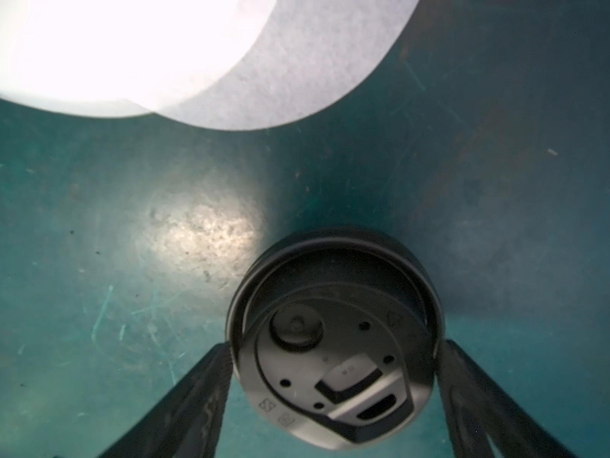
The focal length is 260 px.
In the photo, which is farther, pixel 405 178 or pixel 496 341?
pixel 496 341

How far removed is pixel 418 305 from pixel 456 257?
0.030 meters

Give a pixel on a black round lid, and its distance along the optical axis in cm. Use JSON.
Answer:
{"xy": [336, 340], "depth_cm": 9.0}

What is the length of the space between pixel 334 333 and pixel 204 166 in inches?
2.85

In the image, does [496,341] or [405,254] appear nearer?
[405,254]

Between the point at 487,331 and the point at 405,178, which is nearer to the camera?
the point at 405,178

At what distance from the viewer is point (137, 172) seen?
0.326 feet

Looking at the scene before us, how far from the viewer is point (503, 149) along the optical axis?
0.287ft

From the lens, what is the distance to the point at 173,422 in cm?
6.8

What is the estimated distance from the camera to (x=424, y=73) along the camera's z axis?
0.081 meters

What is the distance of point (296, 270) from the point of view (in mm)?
90

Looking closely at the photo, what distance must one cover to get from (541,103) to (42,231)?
0.192m

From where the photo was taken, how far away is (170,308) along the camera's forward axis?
0.119 metres

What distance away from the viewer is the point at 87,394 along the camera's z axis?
138 millimetres

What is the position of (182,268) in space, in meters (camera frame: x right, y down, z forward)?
(-0.050, 0.015, 0.112)

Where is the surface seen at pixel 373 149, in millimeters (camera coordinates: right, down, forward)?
(25, -27, 91)

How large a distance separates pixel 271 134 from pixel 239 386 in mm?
112

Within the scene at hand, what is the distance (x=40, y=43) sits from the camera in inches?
3.29
